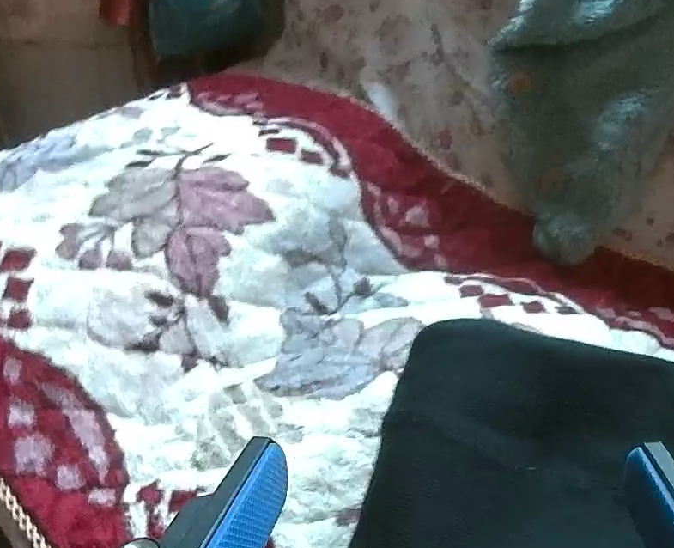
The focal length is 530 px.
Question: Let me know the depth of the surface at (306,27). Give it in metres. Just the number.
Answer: 0.749

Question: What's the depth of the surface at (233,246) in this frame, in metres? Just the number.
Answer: 0.411

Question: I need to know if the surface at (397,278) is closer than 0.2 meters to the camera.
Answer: no

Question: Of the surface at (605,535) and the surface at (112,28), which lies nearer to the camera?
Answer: surface at (605,535)

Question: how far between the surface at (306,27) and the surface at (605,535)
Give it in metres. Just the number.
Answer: 0.772

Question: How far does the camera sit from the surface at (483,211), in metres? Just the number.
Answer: 0.525

